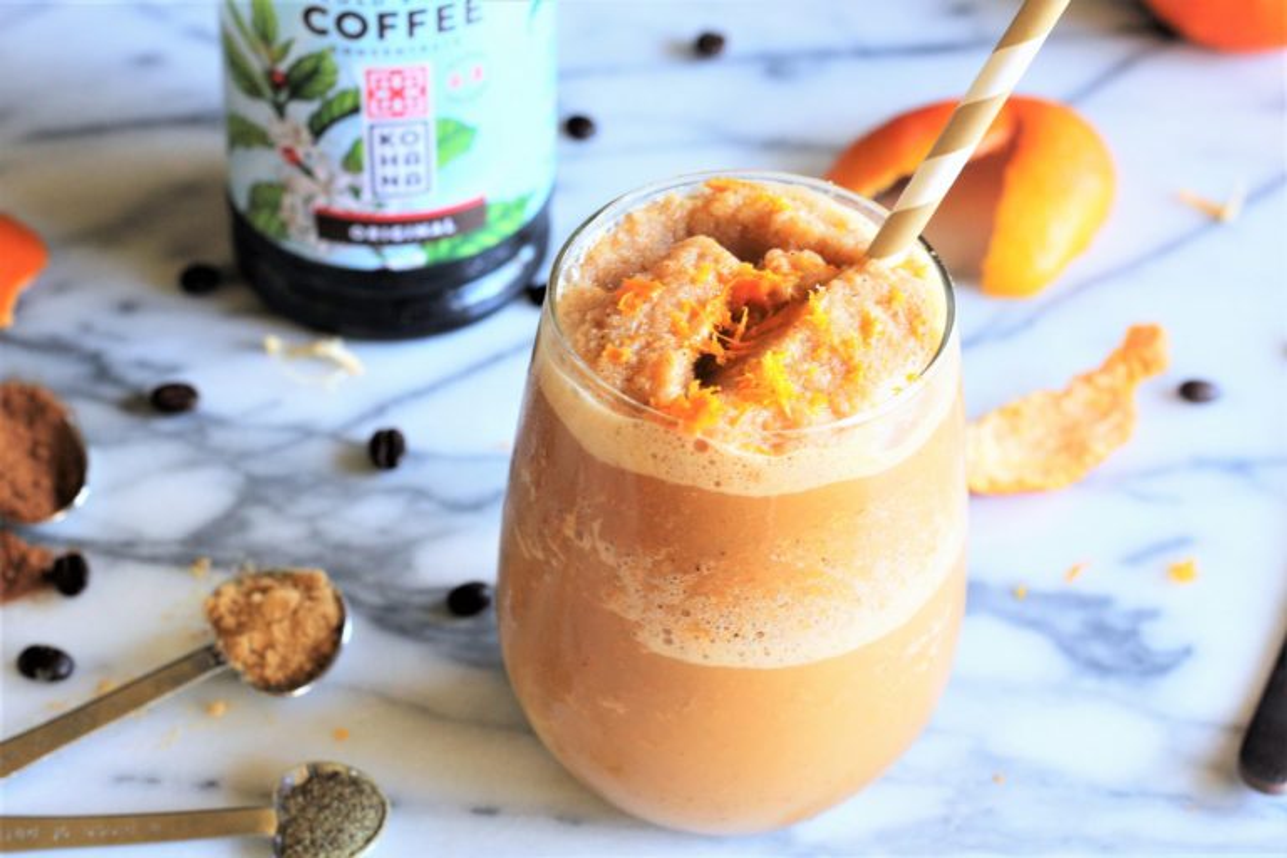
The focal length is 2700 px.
Can you estimate how far the blended coffee drink at 736,501 is from the ground spice in spoon at 277,625 in centimeters? Answer: 14.0 centimeters
From the camera, how far is the ground spice in spoon at 277,625 in centimeters? Answer: 57.4 centimeters
I'm wondering how far pixel 723,584 is from the orange peel at 1031,183. [centimeters] Answer: 20.4 centimeters
How far from the camera would you say pixel 324,501 is in centimeters? Answer: 60.8 centimeters
How much is the distance from pixel 324,501 to pixel 449,175 in centimeters? Answer: 7.9 centimeters
In this image, is the blended coffee drink at 736,501 over 20 centimeters away from the camera? Answer: yes
